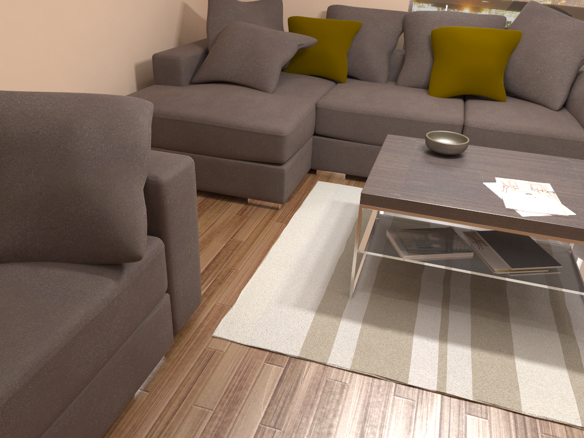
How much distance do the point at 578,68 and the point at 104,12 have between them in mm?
3229

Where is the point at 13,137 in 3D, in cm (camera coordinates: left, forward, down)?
(87, 157, -25)

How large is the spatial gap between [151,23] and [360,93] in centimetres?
177

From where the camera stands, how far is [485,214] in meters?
2.04

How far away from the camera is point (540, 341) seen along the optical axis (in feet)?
7.20

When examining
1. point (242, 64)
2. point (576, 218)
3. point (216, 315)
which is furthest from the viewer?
point (242, 64)

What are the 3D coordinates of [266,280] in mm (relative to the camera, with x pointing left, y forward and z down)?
(129, 2507, 307)

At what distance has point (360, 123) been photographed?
3449 millimetres

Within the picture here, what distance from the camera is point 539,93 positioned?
11.5ft

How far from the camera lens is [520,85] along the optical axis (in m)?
3.63

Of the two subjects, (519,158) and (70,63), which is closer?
(519,158)

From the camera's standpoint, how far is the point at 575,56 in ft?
11.1

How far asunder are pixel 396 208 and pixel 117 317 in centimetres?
119

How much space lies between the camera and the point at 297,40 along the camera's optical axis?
12.1 ft

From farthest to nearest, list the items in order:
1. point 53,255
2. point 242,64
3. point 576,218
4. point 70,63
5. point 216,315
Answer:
point 242,64 → point 70,63 → point 216,315 → point 576,218 → point 53,255

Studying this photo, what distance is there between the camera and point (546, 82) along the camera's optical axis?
346cm

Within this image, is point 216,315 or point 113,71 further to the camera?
point 113,71

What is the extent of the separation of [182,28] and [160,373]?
136 inches

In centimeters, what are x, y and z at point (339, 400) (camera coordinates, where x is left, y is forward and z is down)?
(-17, 187, 67)

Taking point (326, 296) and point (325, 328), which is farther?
point (326, 296)

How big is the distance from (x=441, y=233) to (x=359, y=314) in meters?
0.57

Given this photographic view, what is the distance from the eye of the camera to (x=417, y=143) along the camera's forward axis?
9.07ft

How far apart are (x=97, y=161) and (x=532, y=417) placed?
1755 millimetres
